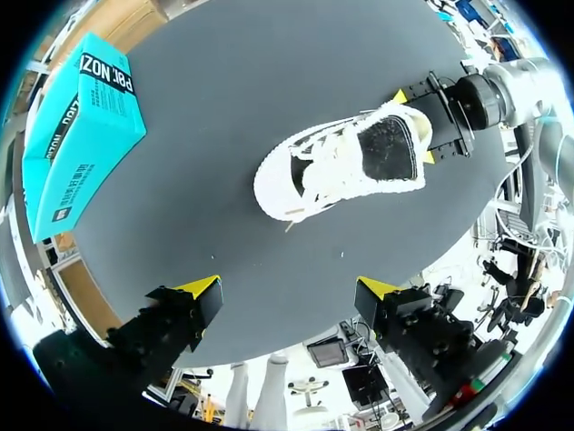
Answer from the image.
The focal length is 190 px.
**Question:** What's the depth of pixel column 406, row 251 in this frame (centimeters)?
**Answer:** Approximately 28.5 cm

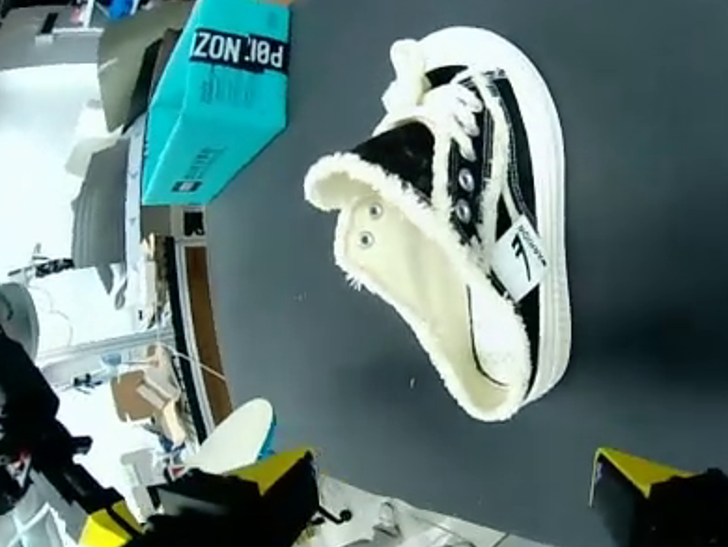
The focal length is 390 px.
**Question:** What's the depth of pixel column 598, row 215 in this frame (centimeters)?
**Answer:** Approximately 20.1 cm

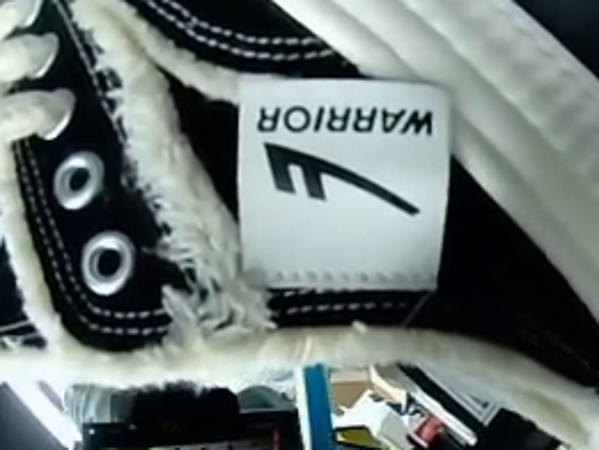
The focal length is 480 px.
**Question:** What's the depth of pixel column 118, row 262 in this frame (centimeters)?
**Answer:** Approximately 8.6 cm

